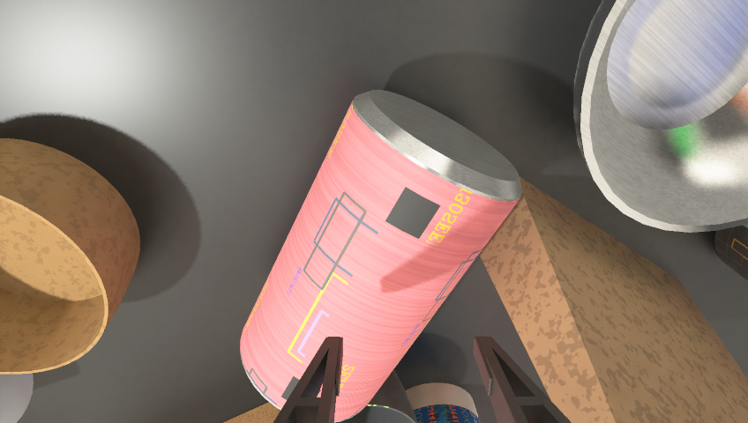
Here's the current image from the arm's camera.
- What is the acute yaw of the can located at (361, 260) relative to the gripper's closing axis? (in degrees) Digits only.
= 63
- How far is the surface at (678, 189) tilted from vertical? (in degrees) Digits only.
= 32
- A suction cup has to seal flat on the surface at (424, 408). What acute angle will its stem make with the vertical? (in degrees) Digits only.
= 89
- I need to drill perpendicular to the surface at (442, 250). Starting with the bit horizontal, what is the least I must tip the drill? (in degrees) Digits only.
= 79
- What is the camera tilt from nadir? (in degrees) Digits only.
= 31
